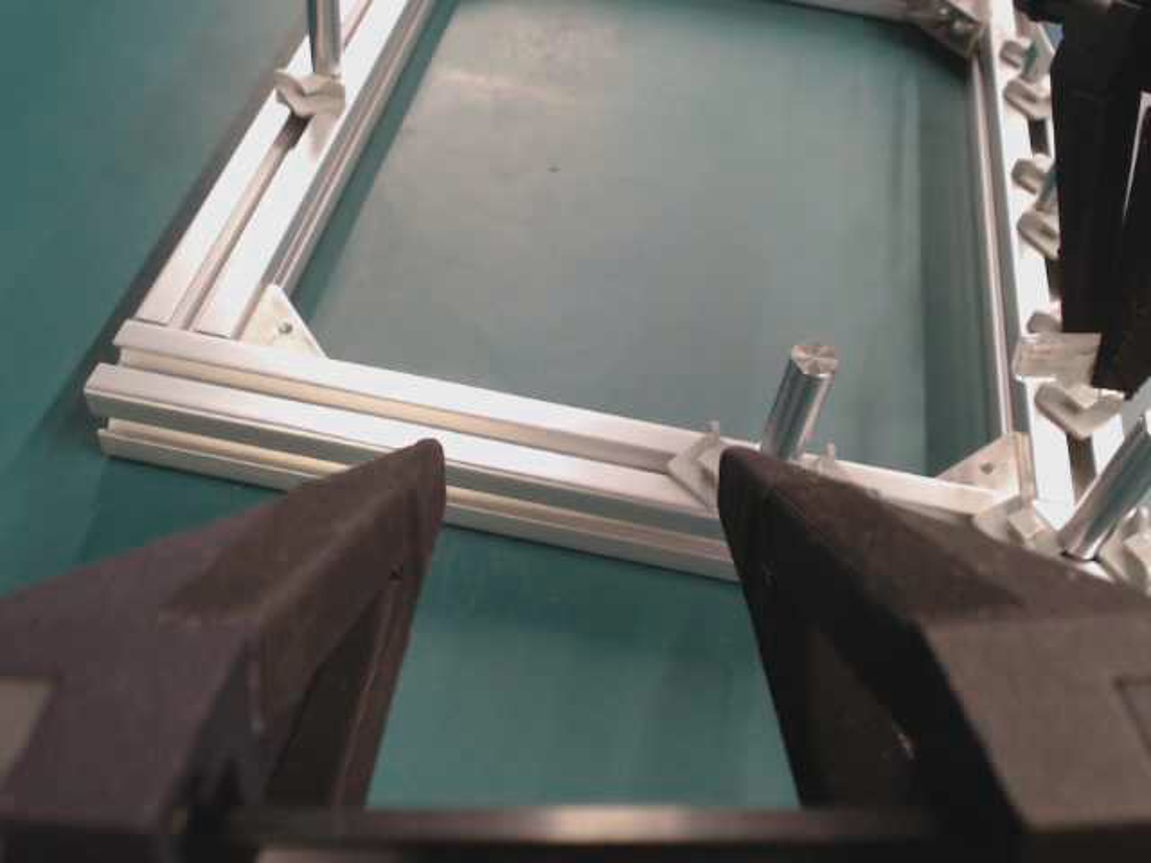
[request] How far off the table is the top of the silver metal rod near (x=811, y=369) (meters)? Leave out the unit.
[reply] 0.081
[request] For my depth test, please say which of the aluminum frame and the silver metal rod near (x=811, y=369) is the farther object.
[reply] aluminum frame
